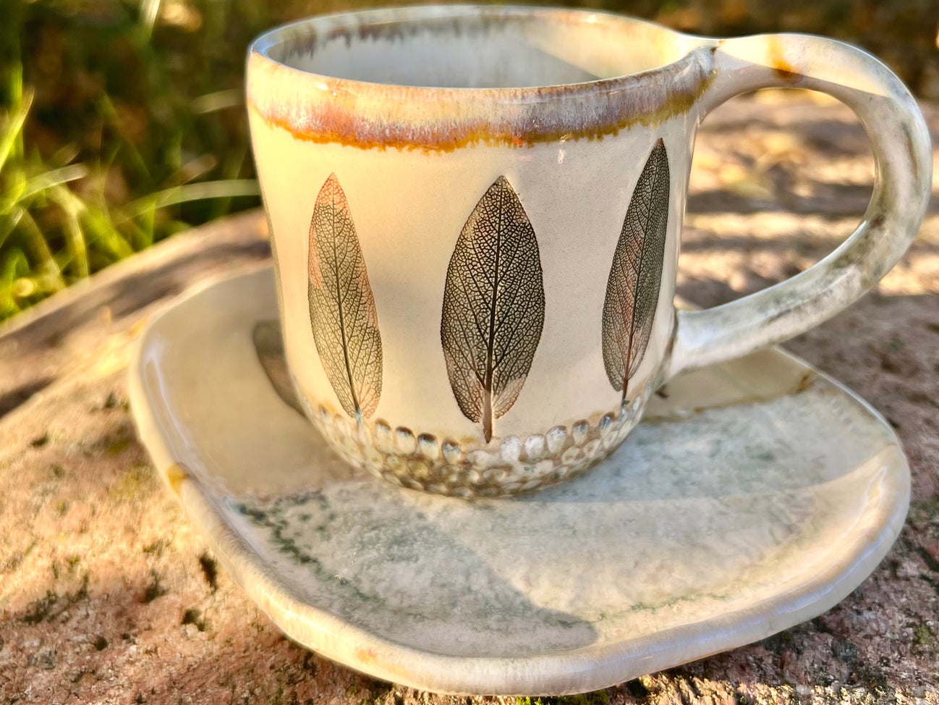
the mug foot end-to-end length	2 inches
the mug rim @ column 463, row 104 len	3 inches
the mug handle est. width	2 inches
